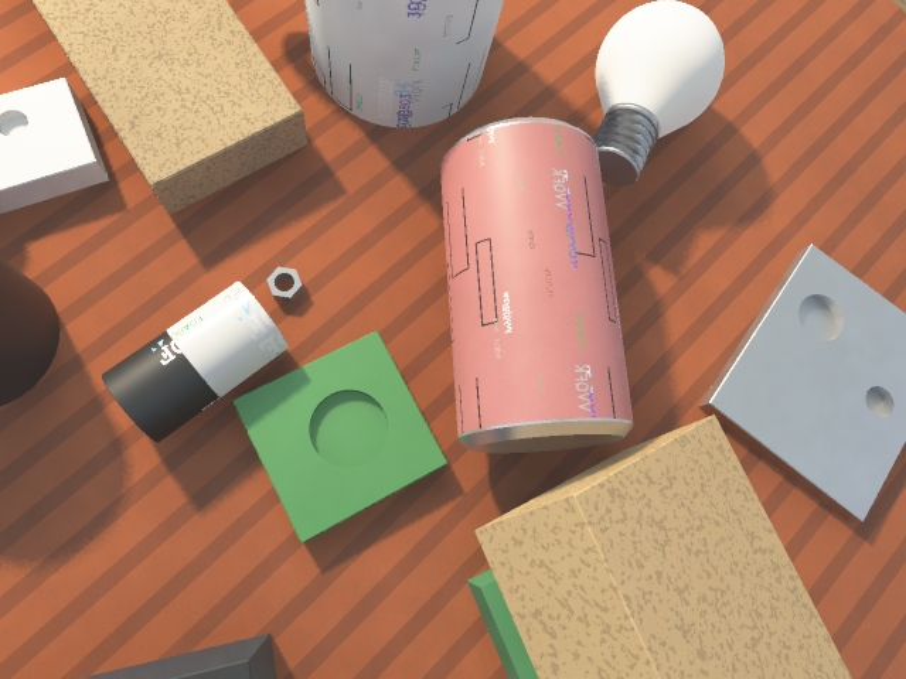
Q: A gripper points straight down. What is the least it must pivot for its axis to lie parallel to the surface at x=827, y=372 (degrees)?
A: 90°
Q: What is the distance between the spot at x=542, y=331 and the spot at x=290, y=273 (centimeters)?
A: 11.7 centimeters
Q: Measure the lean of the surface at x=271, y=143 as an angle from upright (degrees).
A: 0°
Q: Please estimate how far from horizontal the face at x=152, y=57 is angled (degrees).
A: 0°
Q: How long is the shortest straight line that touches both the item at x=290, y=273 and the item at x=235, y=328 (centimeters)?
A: 0.9 centimeters
